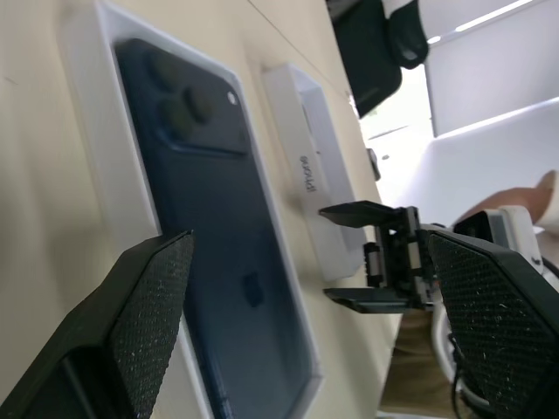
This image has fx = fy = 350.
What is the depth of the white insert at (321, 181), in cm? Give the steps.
True size ≈ 18.9 cm
Edge pixels: (286, 65), (350, 275)
Size in pixels = √((350 - 286)² + (275 - 65)²) = 220 px
Depth = focal length · true size / size in pixels = 350 · 18.9 / 220 = 30.1 cm
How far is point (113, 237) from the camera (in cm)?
11.9
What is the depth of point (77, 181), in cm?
11.4
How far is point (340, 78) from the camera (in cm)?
68.9
